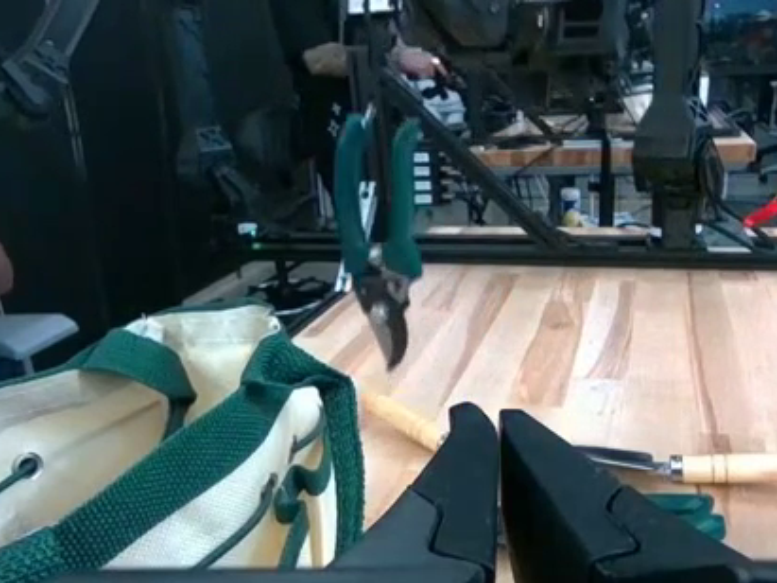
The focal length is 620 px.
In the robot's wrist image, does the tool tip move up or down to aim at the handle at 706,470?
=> down
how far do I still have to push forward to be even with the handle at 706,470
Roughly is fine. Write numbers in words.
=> twenty-one centimetres
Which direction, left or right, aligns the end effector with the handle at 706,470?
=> right
